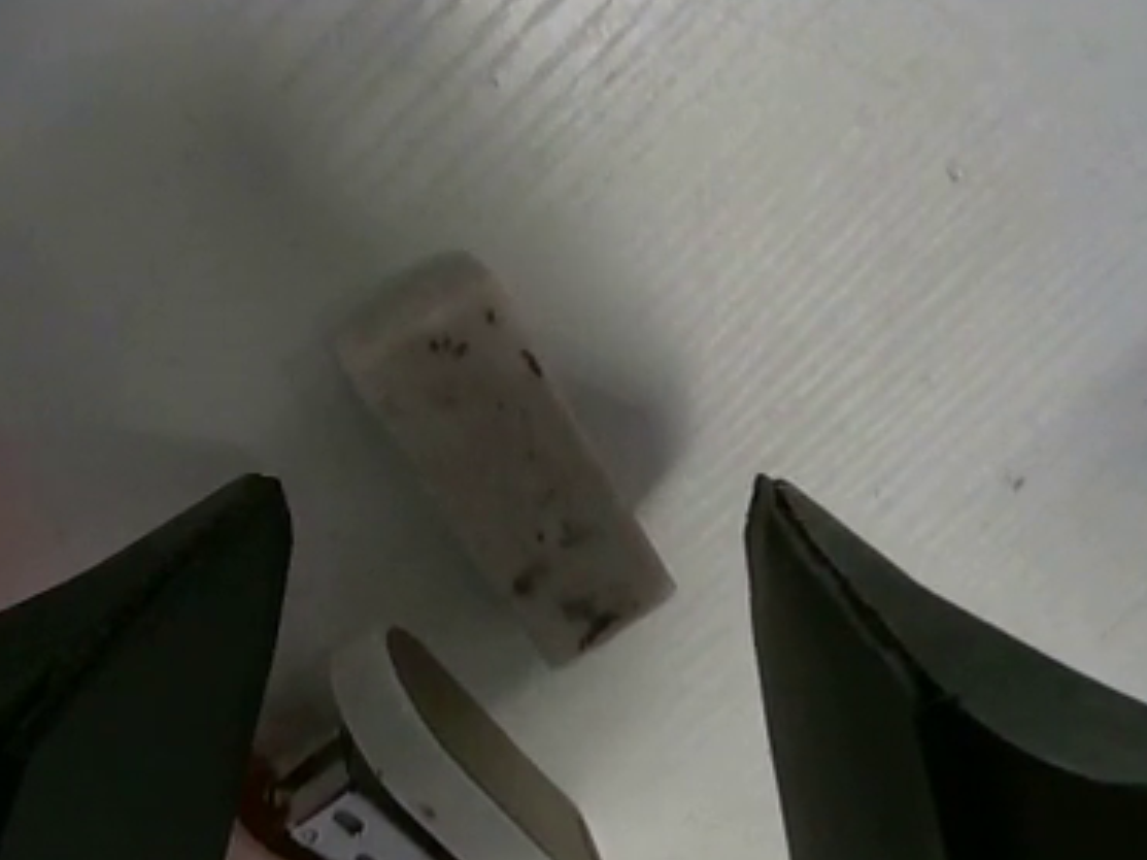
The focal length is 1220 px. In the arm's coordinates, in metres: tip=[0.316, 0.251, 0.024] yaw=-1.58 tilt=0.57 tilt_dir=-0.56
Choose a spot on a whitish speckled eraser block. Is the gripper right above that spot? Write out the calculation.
Whitish speckled eraser block: at (434, 357)
Going straight down, the gripper lands at: (511, 501)
Gap right in the picture: about -0.009 m
Gap up in the picture: about 0.020 m
Picture right, in the arm's axes = (cos(yaw), sin(yaw)) = (cos(-1.58), sin(-1.58)) = (-0.009, -1.000)
Picture up, in the arm's axes = (-sin(yaw), cos(yaw)) = (1.000, -0.009)
Move = gap right * picture right + gap up * picture up = -0.009 * (-0.009, -1.000) + 0.020 * (1.000, -0.009) = (0.020, 0.009) m
New position = tip + move = (0.316, 0.251) + (0.020, 0.009) = (0.336, 0.260) m
Distance to move = sqrt(0.020^2 + 0.009^2) = 0.022 m
Lined up (within 0.02 m)? 0.022 >= 0.02, so no
